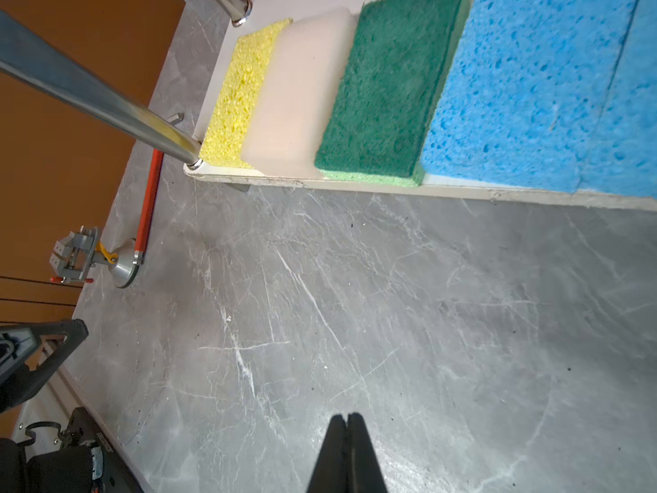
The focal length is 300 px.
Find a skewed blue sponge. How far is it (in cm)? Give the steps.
Position in the image: (535, 60)
Endpoints: (453, 61), (601, 108)
Size in pixels = √((601 - 453)² + (108 - 61)²) = 155 px
Real size ≈ 8.1 cm
Distance = focal length × real size / size in pixels = 300 × 8.1 / 155 = 15.7 cm
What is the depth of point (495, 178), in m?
0.158
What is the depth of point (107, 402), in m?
0.427
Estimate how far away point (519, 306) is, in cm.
20.1
